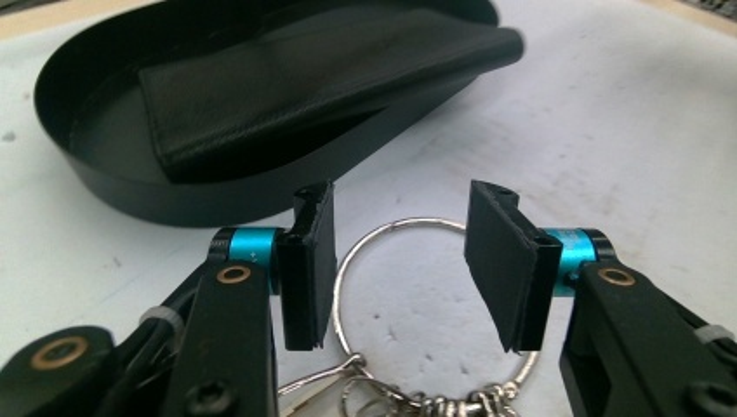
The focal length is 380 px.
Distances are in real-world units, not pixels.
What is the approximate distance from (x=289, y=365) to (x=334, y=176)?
0.09 metres

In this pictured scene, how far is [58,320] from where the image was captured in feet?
0.46

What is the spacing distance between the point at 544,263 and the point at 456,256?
0.330 ft

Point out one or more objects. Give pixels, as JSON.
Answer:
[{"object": "silver key ring", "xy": [383, 230]}]

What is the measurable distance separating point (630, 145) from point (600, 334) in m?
0.23

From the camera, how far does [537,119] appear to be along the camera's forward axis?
24.7 cm

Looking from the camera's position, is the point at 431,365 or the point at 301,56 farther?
the point at 301,56

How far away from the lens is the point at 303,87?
173mm

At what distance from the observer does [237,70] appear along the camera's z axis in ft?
0.64

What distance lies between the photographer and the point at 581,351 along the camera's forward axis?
7.3 centimetres

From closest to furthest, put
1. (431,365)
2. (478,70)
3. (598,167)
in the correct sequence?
1. (431,365)
2. (478,70)
3. (598,167)

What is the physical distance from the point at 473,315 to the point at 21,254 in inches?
7.38

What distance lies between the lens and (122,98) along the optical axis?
0.21 meters

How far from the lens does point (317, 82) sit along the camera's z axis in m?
0.18

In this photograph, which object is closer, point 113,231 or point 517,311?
point 517,311

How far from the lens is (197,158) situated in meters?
0.15

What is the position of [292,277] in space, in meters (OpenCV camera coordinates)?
(-0.016, 0.014, 0.078)

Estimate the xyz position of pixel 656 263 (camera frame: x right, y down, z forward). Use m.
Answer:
(0.143, 0.027, 0.186)
